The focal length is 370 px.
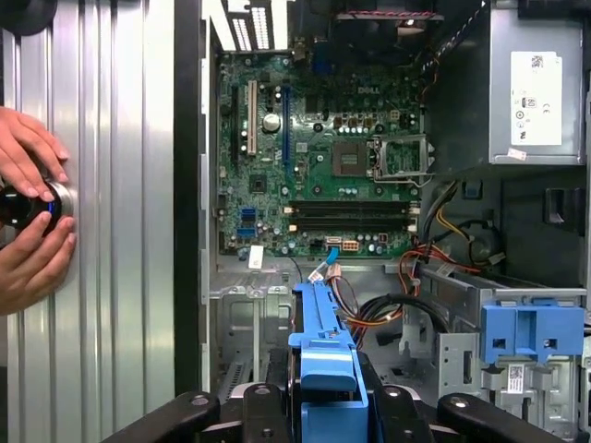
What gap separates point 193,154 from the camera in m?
0.286

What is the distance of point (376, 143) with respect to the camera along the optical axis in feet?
1.447

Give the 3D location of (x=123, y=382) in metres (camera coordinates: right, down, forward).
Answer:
(-0.221, 0.200, 0.464)

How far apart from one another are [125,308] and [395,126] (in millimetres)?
408

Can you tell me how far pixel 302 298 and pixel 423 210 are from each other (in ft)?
0.977

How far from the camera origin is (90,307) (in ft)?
1.506

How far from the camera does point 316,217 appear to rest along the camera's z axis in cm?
44.0

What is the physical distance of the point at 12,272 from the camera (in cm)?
40.8

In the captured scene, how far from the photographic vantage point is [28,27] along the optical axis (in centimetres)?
44.6

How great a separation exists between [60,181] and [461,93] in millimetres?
464

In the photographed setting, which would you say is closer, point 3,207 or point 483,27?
point 483,27

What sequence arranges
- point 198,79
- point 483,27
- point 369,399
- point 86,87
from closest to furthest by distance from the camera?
point 369,399 → point 198,79 → point 483,27 → point 86,87

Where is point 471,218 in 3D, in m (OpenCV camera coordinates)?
(0.222, -0.010, 0.458)

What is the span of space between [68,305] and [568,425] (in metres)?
0.545

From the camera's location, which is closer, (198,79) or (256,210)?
(198,79)

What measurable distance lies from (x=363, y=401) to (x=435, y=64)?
0.408 m

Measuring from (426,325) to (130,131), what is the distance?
42.4cm

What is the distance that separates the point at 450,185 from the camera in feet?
1.440

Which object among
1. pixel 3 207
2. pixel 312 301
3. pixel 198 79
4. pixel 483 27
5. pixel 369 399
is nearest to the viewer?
pixel 369 399

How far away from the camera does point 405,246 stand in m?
0.448

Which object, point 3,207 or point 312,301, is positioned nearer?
point 312,301

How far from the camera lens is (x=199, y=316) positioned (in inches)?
11.55

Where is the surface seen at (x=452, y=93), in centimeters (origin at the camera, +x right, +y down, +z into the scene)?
(16.1, -13.7, 37.3)
